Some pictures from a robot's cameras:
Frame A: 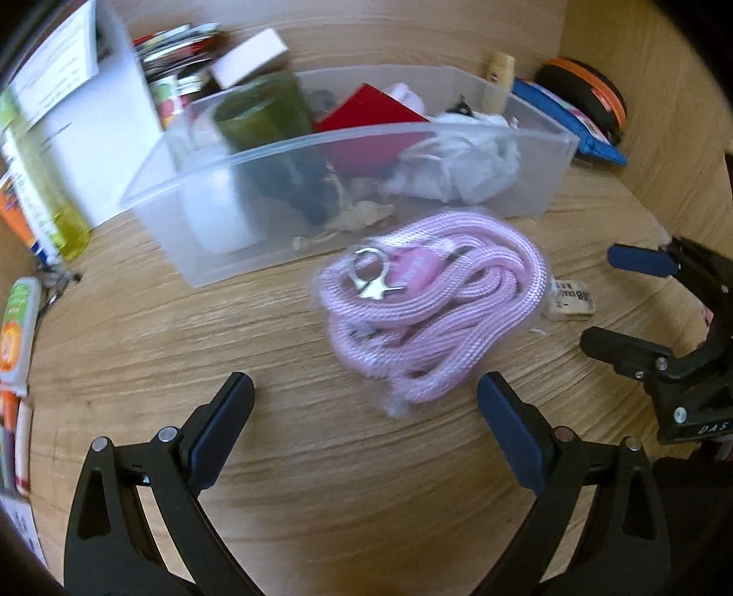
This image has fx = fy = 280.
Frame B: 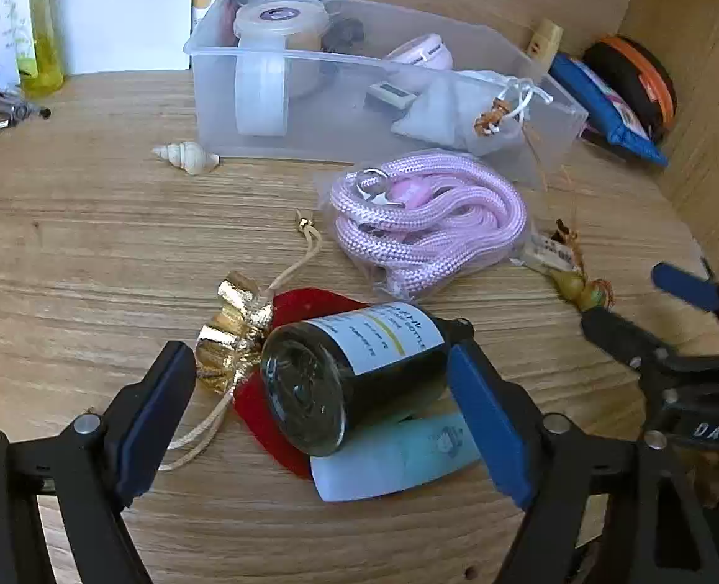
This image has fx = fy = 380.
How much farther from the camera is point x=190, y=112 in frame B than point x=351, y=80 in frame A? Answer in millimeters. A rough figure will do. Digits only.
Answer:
37
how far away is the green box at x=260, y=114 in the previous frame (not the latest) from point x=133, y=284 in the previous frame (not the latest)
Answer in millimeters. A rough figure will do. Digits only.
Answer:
153
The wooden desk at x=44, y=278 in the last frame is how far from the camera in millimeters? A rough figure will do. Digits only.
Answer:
137
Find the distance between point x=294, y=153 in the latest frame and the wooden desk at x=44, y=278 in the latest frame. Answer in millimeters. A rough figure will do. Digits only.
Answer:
160
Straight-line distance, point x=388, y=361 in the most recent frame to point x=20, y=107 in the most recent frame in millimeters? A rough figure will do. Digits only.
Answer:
328
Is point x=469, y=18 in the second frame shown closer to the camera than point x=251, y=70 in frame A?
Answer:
no
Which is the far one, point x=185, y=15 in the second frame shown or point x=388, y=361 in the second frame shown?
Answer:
point x=185, y=15 in the second frame shown
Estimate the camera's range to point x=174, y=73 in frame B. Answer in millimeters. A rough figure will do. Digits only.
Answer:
262
